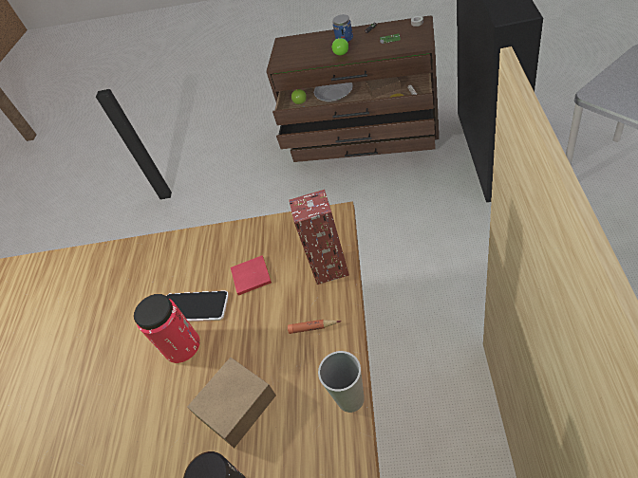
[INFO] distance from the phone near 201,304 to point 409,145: 1.608 meters
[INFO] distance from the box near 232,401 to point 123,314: 0.392 meters
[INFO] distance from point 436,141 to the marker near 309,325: 1.728 meters
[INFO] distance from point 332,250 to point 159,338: 0.368 meters
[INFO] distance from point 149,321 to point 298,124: 1.704 meters
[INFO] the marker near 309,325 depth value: 1.036 meters
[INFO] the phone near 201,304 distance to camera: 1.136 meters
